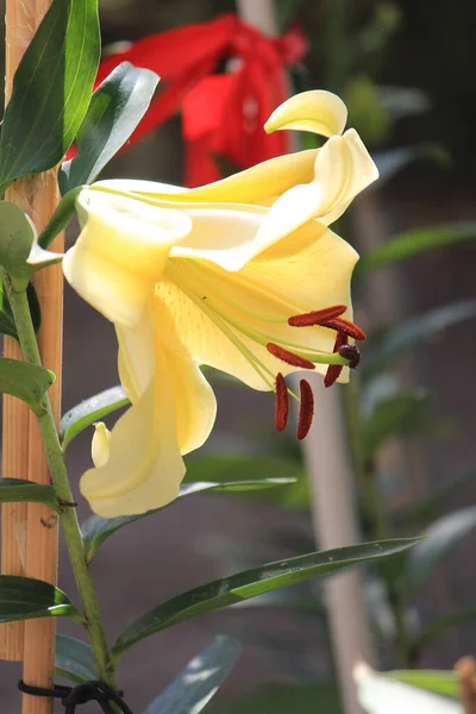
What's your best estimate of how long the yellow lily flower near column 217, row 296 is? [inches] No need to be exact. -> 8
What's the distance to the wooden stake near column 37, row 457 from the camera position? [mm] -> 721
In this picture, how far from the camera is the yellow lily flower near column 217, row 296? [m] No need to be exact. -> 0.68
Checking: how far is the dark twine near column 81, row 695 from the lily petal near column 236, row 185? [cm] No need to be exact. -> 24
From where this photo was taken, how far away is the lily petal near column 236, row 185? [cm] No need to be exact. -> 66
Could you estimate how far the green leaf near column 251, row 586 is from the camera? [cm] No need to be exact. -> 70
